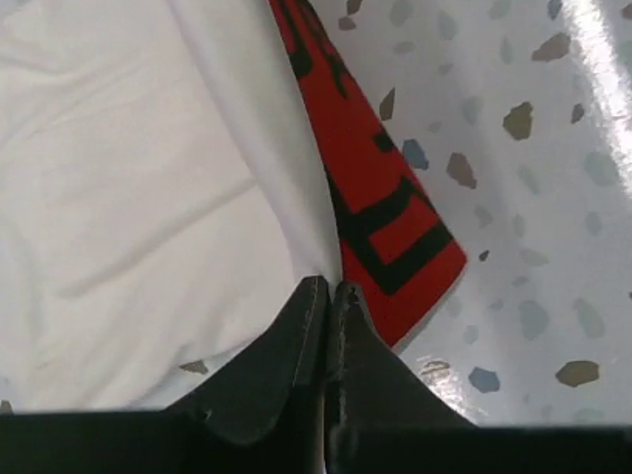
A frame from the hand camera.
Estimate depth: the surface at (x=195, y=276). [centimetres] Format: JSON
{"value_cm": 35.6}
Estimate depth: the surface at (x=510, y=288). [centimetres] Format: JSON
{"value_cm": 30.1}
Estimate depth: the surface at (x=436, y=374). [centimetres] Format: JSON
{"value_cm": 31.4}
